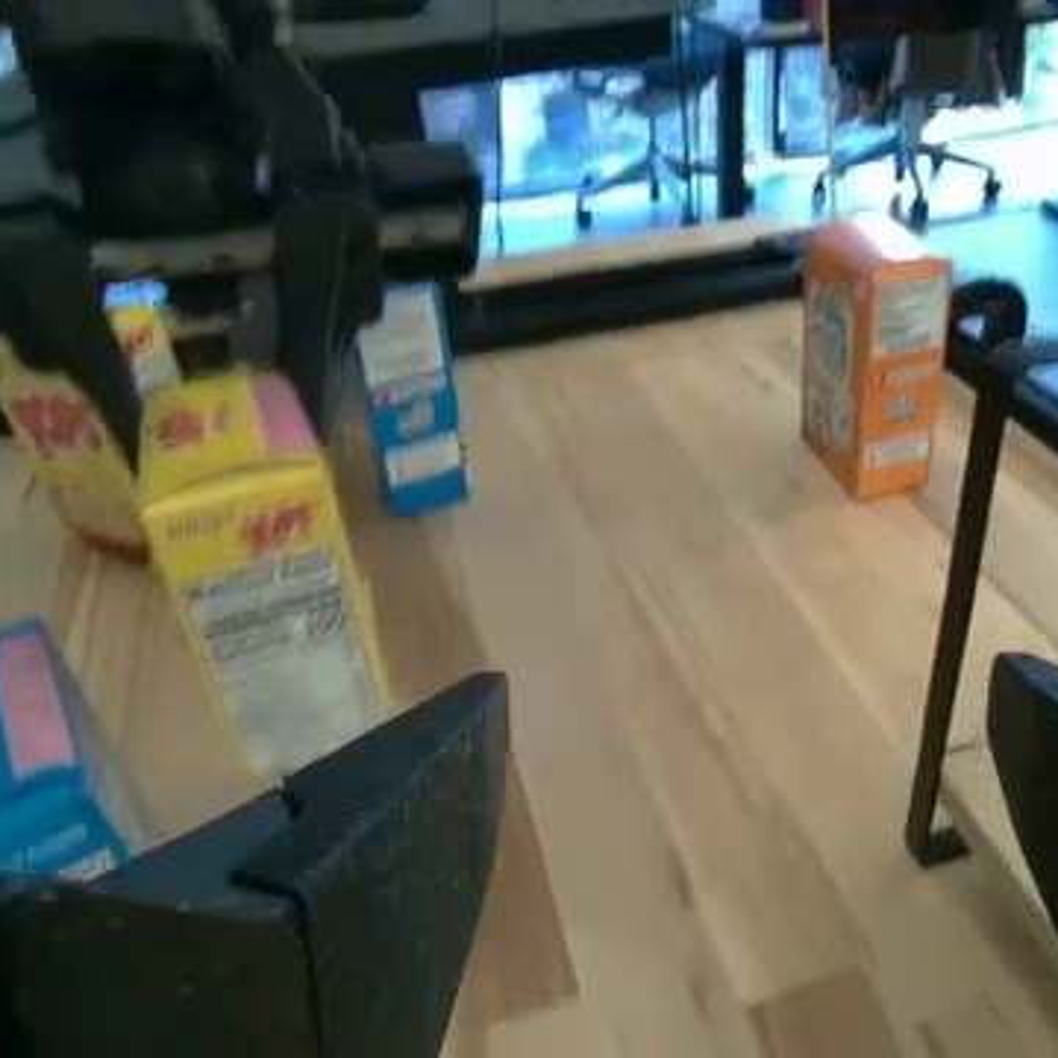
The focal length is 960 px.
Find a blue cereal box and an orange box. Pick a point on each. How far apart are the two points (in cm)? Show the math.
Blue cereal box: at (401, 342), depth ≈ 44.1 cm
Orange box: at (877, 283), depth ≈ 42.1 cm
Gap across the image ≈ 21.7 cm
Depth gap = 44.1 - 42.1 = 2.0 cm
Distance = √(gap across the image² + depth gap²) = √(21.7² + 2.0²) = 21.8 cm
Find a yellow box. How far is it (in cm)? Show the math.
Pixel: (251, 548)
Opposite edges: (174, 595), (348, 543)
Apparent span = √((348 - 174)² + (595 - 543)²) = 182 px
Actual span ≈ 4.2 cm
Distance = focal length · actual span / apparent span = 960 · 4.2 / 182 = 22.2 cm
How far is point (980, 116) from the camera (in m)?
3.644
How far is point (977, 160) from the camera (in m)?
3.528
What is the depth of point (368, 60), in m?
0.921
